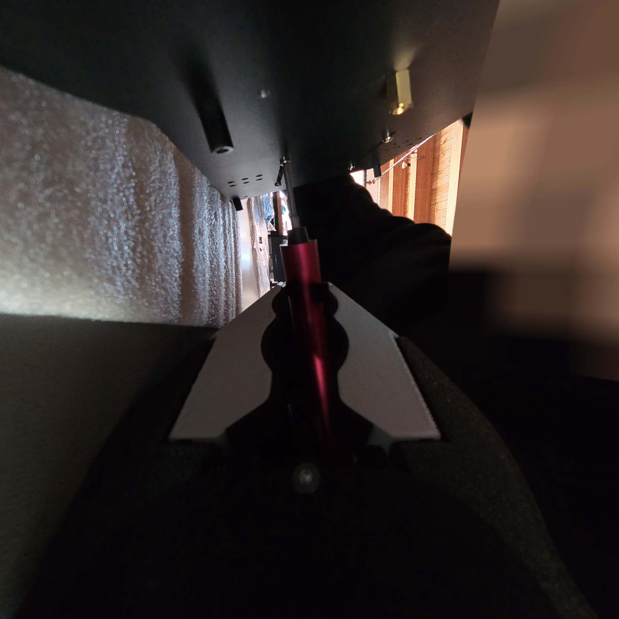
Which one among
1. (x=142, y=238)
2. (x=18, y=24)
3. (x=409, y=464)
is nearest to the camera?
(x=18, y=24)

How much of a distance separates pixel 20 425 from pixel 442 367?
254mm

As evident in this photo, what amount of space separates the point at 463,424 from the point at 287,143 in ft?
0.423

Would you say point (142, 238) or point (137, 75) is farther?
point (142, 238)

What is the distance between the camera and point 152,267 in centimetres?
8.8

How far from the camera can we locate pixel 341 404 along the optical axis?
7.1 centimetres

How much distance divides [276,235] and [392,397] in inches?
36.78

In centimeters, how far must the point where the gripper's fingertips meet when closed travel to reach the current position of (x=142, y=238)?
8.9

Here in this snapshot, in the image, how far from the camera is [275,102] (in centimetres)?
8.0

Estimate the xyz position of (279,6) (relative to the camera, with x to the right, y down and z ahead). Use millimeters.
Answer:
(-5, -55, 47)

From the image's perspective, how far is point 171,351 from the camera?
97mm

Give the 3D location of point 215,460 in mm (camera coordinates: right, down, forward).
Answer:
(-22, 35, 61)

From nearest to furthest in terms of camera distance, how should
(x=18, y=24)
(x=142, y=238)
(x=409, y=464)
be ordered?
(x=18, y=24), (x=409, y=464), (x=142, y=238)

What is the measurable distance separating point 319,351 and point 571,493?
188 millimetres

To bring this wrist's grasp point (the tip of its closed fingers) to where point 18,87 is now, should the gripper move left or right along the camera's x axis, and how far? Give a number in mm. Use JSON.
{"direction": "left", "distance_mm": 51}

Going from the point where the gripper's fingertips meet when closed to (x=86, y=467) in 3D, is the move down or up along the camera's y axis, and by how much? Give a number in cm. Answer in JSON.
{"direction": "down", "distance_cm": 4.8}

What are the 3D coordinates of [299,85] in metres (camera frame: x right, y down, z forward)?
(-0.003, -0.064, 0.074)

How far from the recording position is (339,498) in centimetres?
4.9

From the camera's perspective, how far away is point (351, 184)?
14.30 inches

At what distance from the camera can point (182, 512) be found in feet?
0.153

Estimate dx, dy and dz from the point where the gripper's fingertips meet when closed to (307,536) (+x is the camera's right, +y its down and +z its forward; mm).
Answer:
(0, 53, -109)

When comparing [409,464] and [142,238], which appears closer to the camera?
[409,464]

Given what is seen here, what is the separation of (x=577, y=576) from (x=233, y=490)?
0.742ft

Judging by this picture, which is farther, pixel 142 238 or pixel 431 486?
pixel 142 238

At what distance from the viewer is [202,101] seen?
70 millimetres

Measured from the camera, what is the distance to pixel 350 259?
335 mm

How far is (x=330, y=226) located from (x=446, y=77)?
26.3 cm
